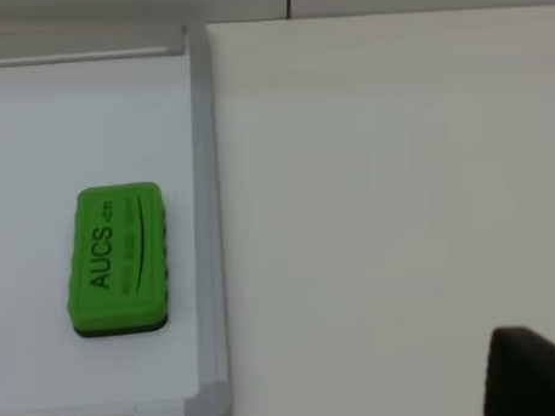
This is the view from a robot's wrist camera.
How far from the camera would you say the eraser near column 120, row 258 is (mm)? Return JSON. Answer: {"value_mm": 455}
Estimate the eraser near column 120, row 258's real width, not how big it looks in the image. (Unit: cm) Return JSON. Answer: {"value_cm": 5.9}
